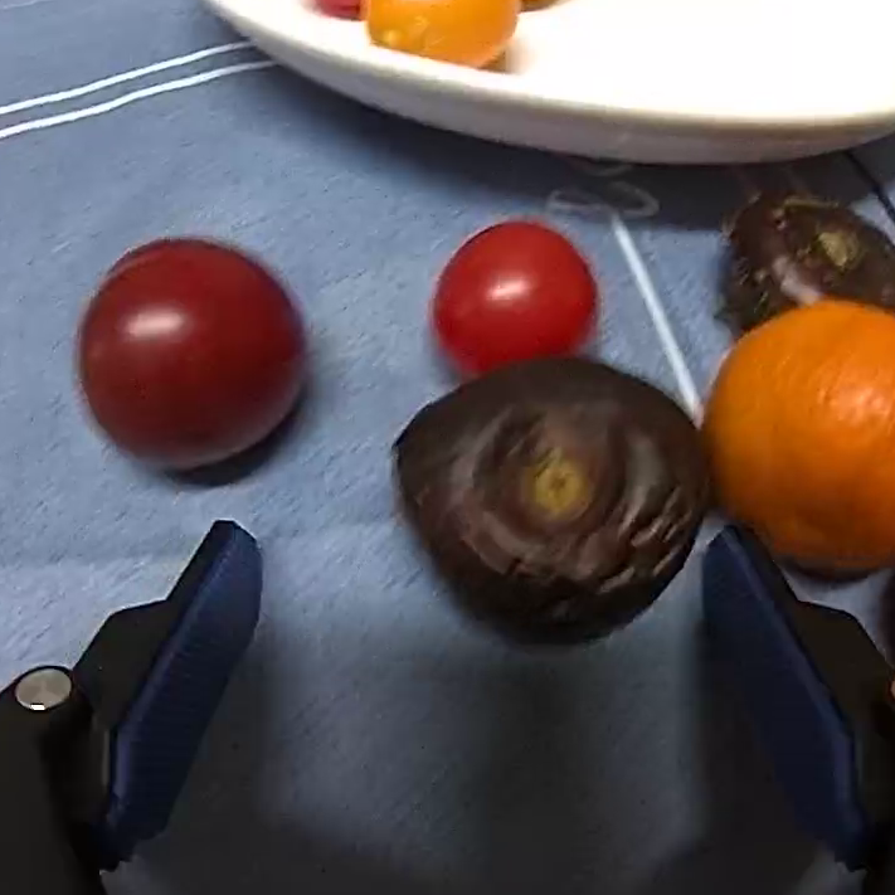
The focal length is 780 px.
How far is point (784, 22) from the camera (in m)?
0.220
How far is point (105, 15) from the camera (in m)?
0.227
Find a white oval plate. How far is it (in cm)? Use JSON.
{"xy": [831, 27], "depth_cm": 22.0}
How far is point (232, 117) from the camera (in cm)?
18.7
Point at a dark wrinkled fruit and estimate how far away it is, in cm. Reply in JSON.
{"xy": [551, 481], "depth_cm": 10.1}
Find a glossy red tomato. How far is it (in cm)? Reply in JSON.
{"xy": [188, 334], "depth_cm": 10.9}
